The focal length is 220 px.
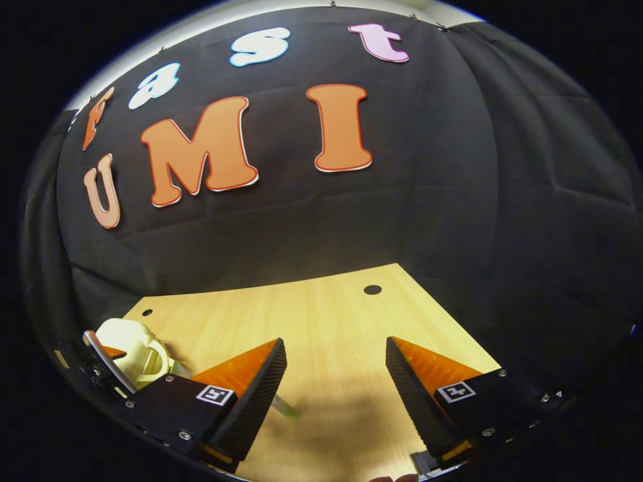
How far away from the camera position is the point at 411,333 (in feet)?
1.381

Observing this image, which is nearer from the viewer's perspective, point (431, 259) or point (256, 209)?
point (256, 209)

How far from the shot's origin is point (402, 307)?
1.722 feet

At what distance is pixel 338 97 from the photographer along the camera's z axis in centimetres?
48.9

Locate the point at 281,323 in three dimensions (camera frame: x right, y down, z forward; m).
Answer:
(-0.108, 0.249, 0.531)

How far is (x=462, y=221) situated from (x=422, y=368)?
0.687 meters

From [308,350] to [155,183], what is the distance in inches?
27.32

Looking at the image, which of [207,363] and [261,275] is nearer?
[207,363]

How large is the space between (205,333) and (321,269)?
45.2 centimetres

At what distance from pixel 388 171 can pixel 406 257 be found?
1.222 feet

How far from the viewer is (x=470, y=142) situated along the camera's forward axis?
495 millimetres

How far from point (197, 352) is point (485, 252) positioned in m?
0.943

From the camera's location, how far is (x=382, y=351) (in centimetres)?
38.9

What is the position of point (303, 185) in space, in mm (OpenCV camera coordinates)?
(-53, -180, 600)

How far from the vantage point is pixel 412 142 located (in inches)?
22.61

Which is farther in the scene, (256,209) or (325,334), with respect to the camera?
(256,209)

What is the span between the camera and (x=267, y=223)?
63.7 cm

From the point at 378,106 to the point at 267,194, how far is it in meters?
0.452

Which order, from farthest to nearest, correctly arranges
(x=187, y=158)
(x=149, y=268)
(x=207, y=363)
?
(x=149, y=268), (x=187, y=158), (x=207, y=363)

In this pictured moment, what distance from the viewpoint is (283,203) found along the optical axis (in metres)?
0.617

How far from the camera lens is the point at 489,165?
480mm

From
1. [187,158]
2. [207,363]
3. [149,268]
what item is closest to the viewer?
[207,363]

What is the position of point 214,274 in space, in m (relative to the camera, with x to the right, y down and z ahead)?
(-0.380, 0.133, 0.693)
